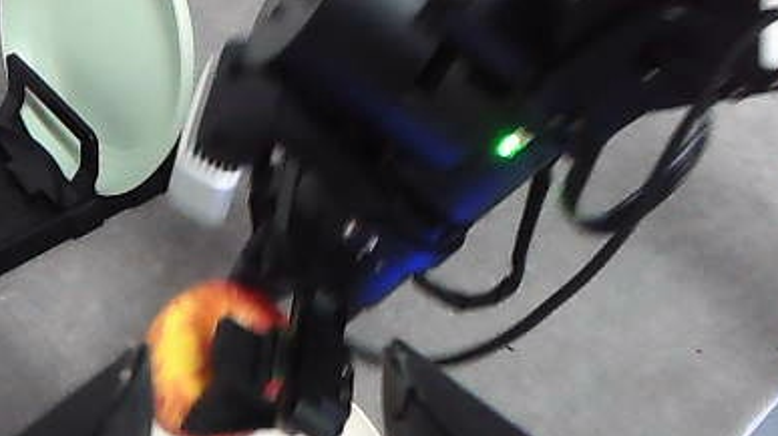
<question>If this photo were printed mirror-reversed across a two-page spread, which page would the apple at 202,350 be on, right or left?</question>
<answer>right</answer>
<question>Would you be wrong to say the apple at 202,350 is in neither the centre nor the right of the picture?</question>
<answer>no</answer>
